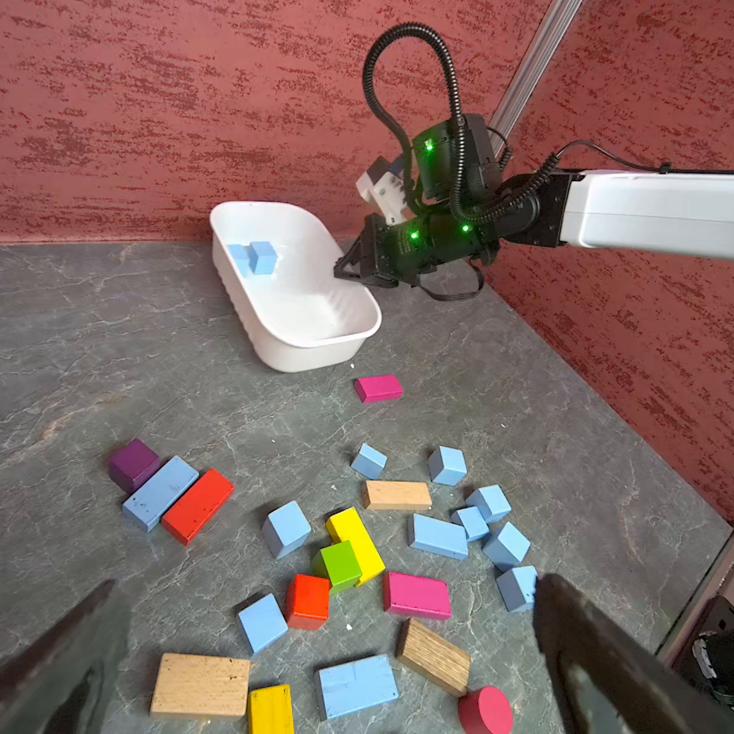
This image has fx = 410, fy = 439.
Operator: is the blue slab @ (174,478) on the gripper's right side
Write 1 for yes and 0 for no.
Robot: 0
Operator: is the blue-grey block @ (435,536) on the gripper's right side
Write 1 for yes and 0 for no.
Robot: 1
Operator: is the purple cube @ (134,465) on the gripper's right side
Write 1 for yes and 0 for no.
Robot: 0
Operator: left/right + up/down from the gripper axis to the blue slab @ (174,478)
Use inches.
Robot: left by 5.5 and down by 6.5
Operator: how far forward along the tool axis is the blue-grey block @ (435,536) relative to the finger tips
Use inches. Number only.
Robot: 9.4
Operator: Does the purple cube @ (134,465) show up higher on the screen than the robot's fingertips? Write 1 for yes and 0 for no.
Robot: 1
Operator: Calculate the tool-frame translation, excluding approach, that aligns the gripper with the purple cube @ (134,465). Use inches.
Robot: left by 6.6 and down by 5.7
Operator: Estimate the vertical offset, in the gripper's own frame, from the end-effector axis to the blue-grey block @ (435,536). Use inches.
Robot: down by 9.8
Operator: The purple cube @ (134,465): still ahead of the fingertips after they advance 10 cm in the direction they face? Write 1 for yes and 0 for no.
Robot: 1
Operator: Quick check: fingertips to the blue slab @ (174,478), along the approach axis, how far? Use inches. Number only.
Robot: 8.9
